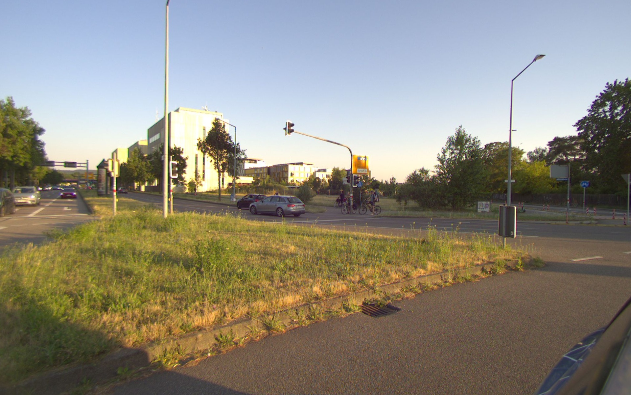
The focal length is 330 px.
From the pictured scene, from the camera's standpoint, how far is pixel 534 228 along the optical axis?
15.5m

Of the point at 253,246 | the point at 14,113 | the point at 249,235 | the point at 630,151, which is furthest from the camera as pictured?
the point at 630,151

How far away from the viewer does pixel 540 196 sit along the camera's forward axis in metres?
65.0

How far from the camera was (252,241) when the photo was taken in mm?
8378

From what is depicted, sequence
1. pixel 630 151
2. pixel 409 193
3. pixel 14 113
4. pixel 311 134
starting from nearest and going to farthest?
pixel 311 134 < pixel 409 193 < pixel 14 113 < pixel 630 151

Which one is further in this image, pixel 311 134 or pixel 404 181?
pixel 404 181

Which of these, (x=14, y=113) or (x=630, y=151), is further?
(x=630, y=151)

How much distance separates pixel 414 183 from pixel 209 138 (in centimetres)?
2666

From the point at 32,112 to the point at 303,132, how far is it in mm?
48464

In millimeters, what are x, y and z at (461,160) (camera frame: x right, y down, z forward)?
(14304, -3072, 31037)

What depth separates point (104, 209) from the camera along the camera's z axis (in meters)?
21.1

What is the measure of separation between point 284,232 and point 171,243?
3.21 m

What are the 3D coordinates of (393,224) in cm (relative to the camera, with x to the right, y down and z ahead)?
(423, 151, 1674)

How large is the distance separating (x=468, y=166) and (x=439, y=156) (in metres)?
2.77

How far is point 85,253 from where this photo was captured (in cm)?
655

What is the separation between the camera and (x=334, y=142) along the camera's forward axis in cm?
2499

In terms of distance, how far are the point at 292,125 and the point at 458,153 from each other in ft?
59.2

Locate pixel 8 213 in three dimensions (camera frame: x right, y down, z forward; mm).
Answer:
(-19253, 1208, 20729)

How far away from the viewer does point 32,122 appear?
155 feet

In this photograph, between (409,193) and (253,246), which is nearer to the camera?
(253,246)

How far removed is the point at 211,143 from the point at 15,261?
39099mm

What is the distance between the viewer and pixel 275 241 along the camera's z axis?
842cm

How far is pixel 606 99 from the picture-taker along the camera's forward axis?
50.8 metres
